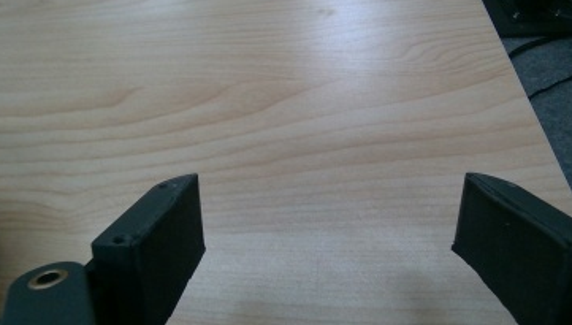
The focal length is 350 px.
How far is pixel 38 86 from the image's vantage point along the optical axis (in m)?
0.204

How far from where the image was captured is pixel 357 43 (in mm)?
195

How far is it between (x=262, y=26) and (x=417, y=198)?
0.466ft

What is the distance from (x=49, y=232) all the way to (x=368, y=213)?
0.133 meters

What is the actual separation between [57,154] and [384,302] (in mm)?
164

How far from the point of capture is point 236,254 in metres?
0.132

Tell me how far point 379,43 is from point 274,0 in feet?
0.260

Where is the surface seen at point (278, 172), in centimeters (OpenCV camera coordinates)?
(-0.3, 0.4, 15.2)

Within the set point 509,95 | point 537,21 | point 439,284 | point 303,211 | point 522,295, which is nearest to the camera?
point 522,295

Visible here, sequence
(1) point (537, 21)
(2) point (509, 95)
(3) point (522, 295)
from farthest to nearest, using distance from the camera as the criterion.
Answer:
(1) point (537, 21)
(2) point (509, 95)
(3) point (522, 295)

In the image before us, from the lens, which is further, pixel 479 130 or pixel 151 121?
pixel 151 121

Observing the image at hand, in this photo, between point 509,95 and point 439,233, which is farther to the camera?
point 509,95

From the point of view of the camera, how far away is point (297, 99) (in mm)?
175

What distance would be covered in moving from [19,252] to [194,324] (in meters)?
0.082

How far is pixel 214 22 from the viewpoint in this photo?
0.726 feet

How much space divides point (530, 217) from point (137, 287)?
7.8cm

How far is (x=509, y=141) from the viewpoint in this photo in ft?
0.479

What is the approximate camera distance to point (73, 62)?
0.213 m

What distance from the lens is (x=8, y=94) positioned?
0.666 feet

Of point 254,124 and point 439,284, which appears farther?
point 254,124

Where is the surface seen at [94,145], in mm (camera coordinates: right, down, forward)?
(-94, -8, 173)

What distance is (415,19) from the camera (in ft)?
0.660

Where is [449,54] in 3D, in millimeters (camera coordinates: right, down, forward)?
(87, -58, 181)
